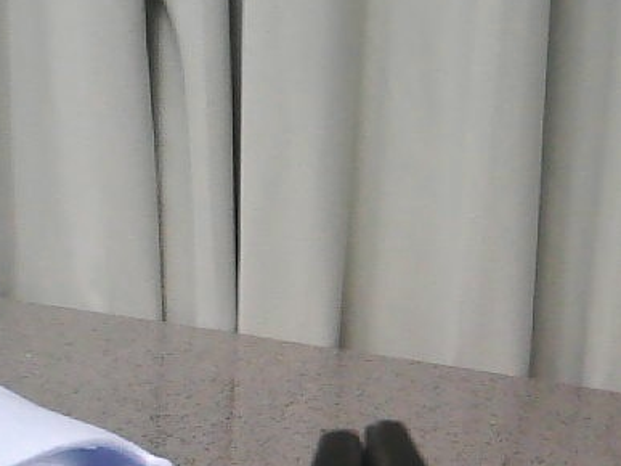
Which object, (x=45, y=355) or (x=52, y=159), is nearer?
(x=45, y=355)

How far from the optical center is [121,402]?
1.841 feet

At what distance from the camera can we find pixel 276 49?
2.174 ft

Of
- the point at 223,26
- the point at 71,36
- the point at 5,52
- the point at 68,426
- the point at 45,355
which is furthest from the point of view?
the point at 5,52

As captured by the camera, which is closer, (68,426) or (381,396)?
(68,426)

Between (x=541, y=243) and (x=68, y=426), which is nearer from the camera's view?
(x=68, y=426)

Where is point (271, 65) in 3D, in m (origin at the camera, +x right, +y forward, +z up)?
(-0.031, 0.666, 0.139)

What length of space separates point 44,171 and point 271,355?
300 millimetres

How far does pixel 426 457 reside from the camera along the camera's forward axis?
0.496 m

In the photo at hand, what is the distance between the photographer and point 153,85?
2.383ft

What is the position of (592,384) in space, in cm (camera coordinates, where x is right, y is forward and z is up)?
(23.5, 63.5, -12.6)

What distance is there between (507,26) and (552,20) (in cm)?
4.3

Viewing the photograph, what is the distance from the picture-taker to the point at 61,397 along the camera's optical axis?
56.6 centimetres

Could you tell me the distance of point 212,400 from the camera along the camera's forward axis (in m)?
0.570

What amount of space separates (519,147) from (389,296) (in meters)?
0.177

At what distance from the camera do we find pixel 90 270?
2.505 ft

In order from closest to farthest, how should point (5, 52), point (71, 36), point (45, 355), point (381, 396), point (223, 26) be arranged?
point (381, 396) → point (45, 355) → point (223, 26) → point (71, 36) → point (5, 52)

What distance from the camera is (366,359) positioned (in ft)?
2.185

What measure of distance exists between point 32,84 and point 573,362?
0.558m

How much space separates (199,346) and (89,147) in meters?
0.214

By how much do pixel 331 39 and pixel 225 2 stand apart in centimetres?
10.0

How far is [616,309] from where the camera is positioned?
61.8 centimetres

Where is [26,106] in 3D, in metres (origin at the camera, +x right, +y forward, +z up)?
(-0.269, 0.782, 0.119)
